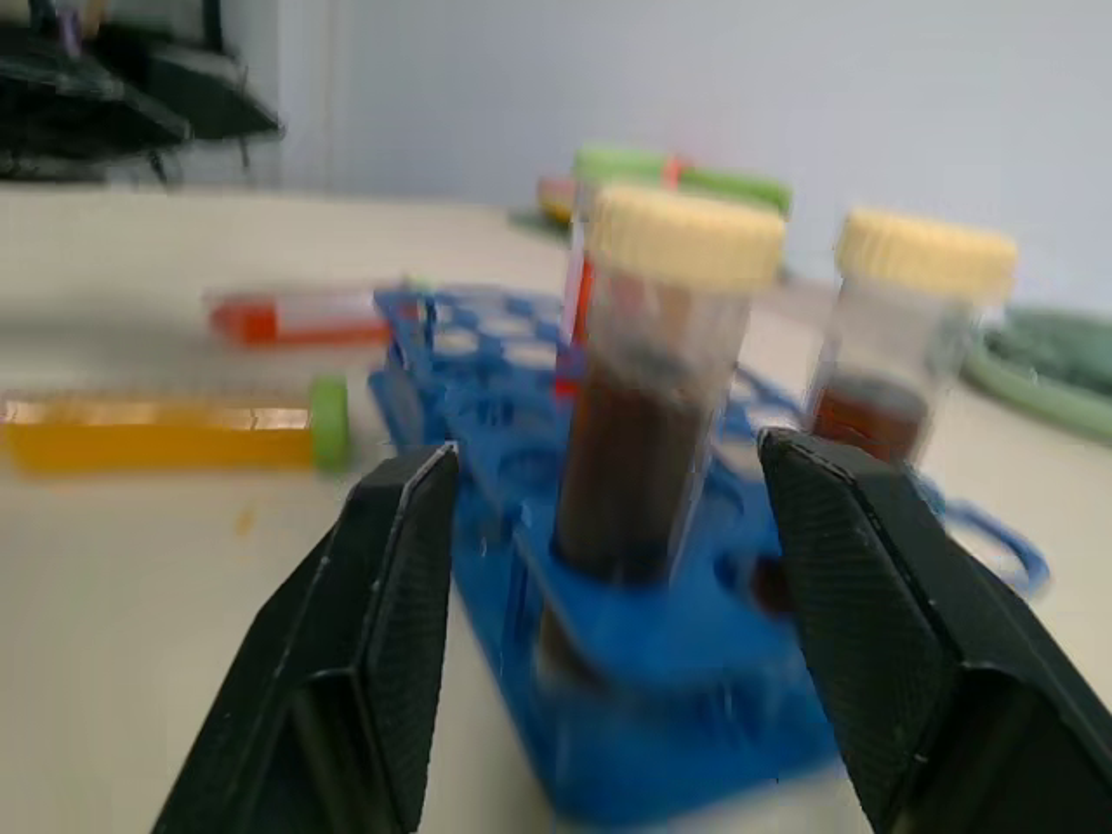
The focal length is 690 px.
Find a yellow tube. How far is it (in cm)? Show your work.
Position in the image: (75, 433)
Opposite edges: (174, 393), (176, 470)
Span in pixels = sqrt((176 - 174)**2 + (470 - 393)**2) = 77 px
Actual span ~ 2.7 cm
Distance = focal length * actual span / span in pixels = 690 * 2.7 / 77 = 24.2 cm
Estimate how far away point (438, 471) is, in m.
0.089
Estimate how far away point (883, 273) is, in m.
0.142
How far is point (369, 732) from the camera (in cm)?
6.2
